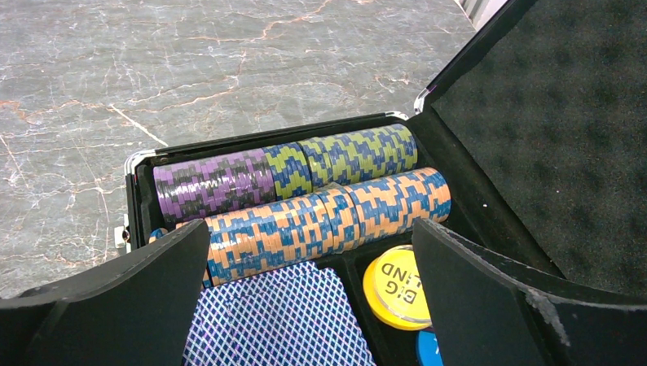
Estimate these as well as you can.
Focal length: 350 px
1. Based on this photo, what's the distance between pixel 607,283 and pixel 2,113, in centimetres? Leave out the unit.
42.5
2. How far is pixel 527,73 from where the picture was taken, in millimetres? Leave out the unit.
233
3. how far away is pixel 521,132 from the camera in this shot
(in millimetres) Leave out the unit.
233
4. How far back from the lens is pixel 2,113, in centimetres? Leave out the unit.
26.5
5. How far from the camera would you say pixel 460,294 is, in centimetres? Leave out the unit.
10.4
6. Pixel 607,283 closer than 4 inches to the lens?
No.
